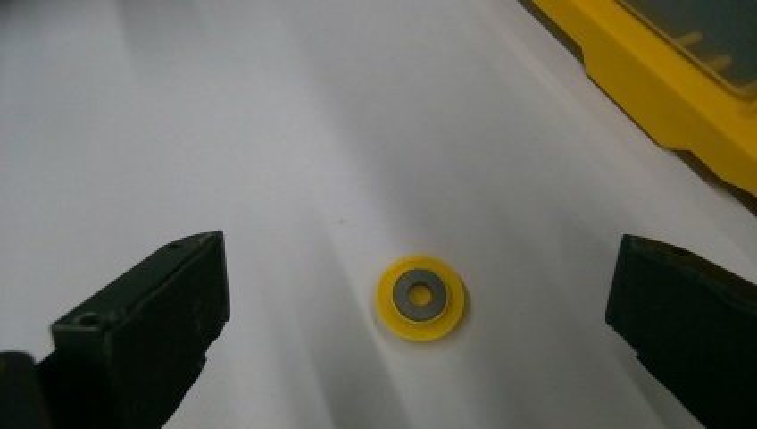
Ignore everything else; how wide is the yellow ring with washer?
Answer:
1.2 inches.
